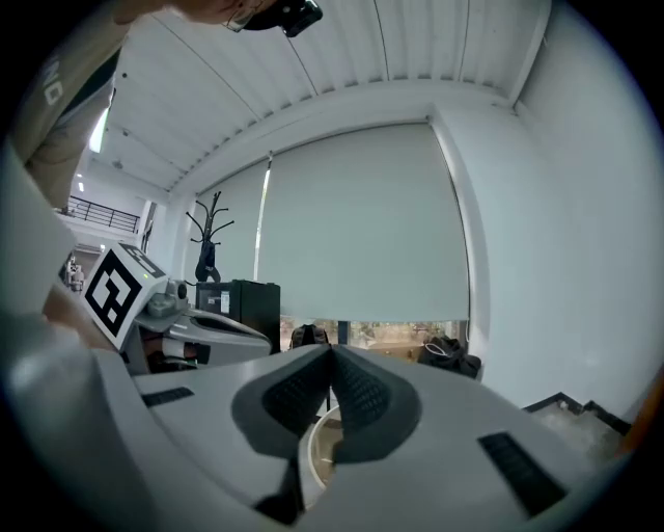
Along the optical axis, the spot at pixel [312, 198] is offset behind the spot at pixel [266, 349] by 1.19 m.
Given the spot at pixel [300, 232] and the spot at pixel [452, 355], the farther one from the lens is the spot at pixel [300, 232].
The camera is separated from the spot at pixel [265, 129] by 1.36 m.
